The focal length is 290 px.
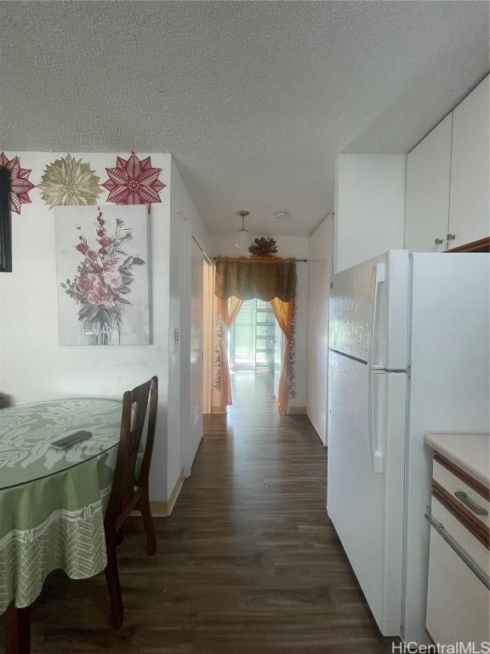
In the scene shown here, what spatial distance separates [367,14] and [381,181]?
3.32 ft

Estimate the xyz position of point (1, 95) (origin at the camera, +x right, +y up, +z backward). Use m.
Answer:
(-1.19, 1.13, -1.40)

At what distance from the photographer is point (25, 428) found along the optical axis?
1.41 meters

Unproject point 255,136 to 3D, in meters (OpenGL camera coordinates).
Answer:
(0.06, 1.12, -1.70)

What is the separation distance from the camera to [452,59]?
46.9 inches

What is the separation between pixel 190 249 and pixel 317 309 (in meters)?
1.78

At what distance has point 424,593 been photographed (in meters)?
1.16

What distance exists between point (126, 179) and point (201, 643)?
97.5 inches

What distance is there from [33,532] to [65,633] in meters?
0.68

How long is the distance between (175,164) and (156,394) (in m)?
1.56

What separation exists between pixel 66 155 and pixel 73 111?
474mm

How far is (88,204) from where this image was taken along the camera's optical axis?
1.90 metres

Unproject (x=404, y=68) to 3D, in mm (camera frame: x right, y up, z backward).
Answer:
(687, 1112, -1235)

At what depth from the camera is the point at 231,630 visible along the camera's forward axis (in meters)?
1.25

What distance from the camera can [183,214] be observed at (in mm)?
2273

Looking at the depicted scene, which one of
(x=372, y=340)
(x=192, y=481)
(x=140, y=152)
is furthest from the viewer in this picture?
(x=192, y=481)

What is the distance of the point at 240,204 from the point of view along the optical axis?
2.80 metres

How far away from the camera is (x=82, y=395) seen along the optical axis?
1.97 m

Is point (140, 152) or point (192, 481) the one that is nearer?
point (140, 152)

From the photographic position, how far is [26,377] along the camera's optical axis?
197 cm

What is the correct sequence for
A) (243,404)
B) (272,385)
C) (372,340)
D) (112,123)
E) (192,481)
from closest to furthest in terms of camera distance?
(372,340)
(112,123)
(192,481)
(243,404)
(272,385)

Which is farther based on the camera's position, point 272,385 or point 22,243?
point 272,385

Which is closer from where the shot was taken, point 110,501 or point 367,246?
point 110,501
